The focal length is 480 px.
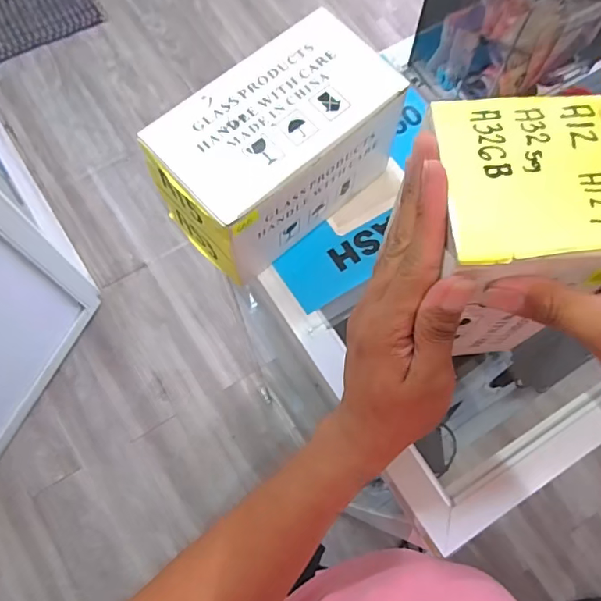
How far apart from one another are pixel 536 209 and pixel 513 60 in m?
0.240

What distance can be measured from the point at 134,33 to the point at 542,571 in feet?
7.150

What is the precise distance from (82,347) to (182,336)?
0.296 meters

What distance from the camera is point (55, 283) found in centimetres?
130.1

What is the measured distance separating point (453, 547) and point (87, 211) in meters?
1.624

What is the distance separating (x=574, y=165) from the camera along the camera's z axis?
0.805 feet

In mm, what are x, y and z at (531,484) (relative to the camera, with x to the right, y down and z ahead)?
(178, 143, 345)

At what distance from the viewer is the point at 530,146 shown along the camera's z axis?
0.249m

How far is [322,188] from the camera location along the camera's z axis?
37.5cm

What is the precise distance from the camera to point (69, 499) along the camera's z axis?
4.209 ft

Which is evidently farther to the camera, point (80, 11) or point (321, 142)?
point (80, 11)

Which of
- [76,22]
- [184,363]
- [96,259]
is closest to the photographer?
[184,363]

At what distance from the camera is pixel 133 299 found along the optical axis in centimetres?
149.9

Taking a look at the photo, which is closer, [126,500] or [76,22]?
[126,500]

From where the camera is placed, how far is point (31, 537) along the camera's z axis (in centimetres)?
124.0

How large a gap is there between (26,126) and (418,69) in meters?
1.683

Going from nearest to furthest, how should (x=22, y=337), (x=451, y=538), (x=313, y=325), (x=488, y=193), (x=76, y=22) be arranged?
(x=488, y=193) < (x=451, y=538) < (x=313, y=325) < (x=22, y=337) < (x=76, y=22)

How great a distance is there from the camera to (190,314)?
148.3cm

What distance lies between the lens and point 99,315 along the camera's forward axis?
1.490 meters

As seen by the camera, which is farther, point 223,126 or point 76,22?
point 76,22

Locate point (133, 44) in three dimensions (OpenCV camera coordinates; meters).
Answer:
(-0.587, -0.883, 1.867)

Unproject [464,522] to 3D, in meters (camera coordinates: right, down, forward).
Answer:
(0.124, 0.168, 0.335)

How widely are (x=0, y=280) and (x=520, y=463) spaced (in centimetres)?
116.8
